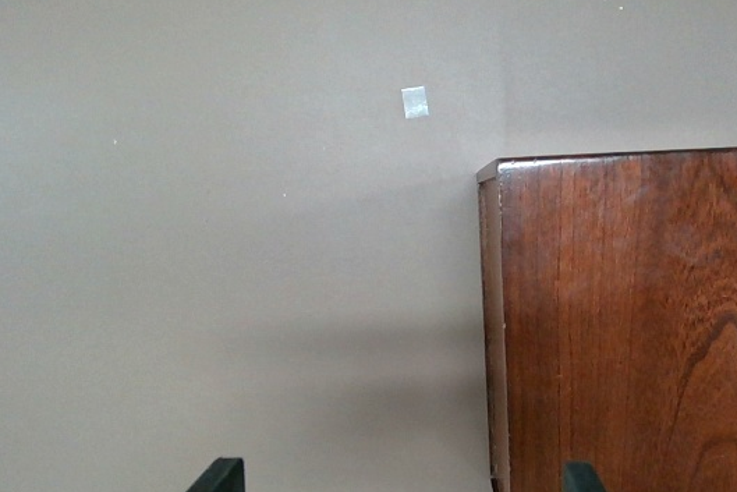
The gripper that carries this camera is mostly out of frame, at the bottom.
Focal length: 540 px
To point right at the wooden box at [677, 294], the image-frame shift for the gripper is up.
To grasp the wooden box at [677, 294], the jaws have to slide right.
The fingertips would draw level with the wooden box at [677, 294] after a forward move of 21 cm.
